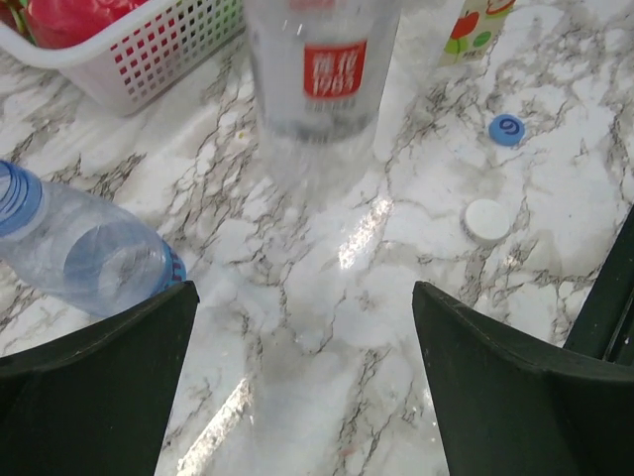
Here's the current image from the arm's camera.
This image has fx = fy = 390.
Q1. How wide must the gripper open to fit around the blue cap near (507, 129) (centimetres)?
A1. 3.2 centimetres

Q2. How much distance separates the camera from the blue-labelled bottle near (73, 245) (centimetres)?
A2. 18.2 centimetres

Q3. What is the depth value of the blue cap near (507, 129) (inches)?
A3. 14.2 inches

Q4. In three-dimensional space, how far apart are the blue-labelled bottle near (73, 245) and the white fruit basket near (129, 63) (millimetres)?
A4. 189 millimetres

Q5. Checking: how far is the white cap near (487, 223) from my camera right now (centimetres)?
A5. 32.3 centimetres

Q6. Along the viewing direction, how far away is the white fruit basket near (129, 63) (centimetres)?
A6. 30.3 centimetres

